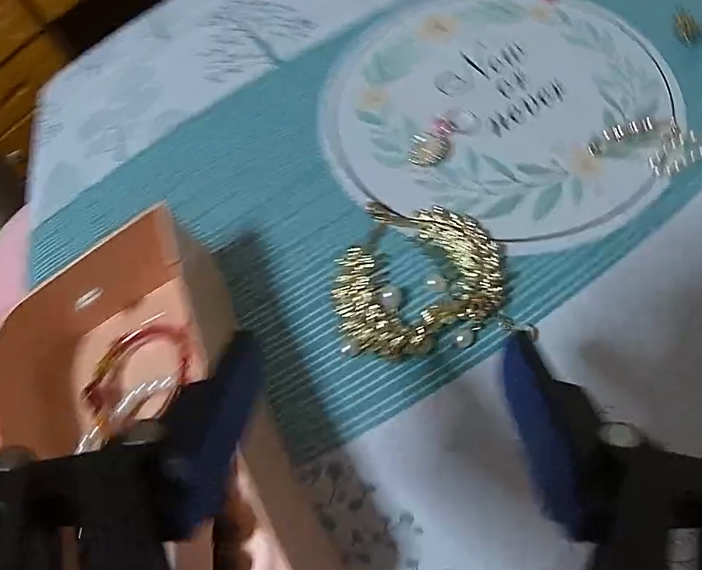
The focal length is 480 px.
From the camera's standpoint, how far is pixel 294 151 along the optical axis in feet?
0.845

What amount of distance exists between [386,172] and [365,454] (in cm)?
13.4

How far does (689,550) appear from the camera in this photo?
127mm

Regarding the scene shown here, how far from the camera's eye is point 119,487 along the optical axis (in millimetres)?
68

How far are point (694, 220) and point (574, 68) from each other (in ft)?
0.370

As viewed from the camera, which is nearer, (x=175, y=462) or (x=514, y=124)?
(x=175, y=462)

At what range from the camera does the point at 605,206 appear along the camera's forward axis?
0.633 ft

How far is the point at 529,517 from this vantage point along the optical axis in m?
0.154

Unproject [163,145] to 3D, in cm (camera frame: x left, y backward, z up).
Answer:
(12.7, -29.4, 9.0)

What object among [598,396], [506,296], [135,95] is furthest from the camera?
[135,95]

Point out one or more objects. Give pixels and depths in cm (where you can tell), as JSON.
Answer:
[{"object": "peach tray", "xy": [191, 306], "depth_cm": 17.6}, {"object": "gold leaf bracelet", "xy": [422, 286]}]

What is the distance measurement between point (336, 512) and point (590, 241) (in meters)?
0.154

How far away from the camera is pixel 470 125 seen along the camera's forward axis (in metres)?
0.232

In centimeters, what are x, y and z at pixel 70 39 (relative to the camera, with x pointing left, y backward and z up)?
(66.1, -85.9, 53.6)

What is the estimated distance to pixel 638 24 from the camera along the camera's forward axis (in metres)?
0.229

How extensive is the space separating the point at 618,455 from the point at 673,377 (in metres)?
0.116

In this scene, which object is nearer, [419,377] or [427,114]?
[419,377]

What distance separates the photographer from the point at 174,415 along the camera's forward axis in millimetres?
89
